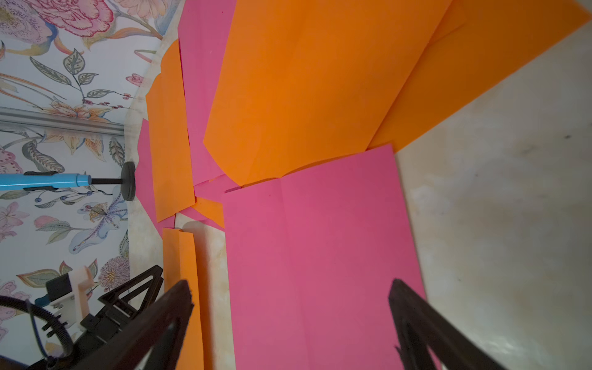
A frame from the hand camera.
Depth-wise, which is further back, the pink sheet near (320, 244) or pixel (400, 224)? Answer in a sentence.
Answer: Between pixel (400, 224) and the pink sheet near (320, 244), the one that lies farther from the camera is the pink sheet near (320, 244).
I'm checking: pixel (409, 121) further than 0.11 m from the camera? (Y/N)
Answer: Y
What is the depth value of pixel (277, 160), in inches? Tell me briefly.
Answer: Measured from the camera, pixel (277, 160) is 8.5 in away.
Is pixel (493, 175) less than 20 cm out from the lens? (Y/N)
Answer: Y
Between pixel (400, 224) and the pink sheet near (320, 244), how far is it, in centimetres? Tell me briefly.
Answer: The pink sheet near (320, 244) and pixel (400, 224) are 6.7 cm apart.
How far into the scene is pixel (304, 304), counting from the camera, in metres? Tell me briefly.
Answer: The camera sees pixel (304, 304) at a depth of 0.189 m.
